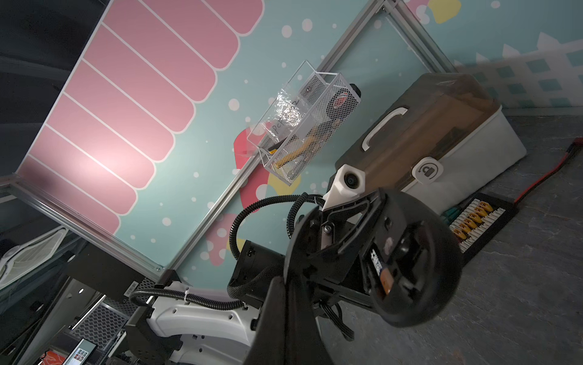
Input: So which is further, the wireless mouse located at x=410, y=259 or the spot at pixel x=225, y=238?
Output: The spot at pixel x=225, y=238 is deeper.
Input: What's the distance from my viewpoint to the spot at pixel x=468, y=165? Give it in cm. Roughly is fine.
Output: It's 42 cm away.
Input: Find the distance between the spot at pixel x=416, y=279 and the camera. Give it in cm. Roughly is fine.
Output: 10 cm, roughly.
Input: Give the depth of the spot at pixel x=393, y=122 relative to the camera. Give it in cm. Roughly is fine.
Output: 48 cm from the camera.
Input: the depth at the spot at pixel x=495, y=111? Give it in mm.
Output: Roughly 373 mm.
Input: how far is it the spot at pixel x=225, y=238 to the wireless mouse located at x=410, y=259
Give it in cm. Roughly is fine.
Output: Roughly 66 cm in a straight line.
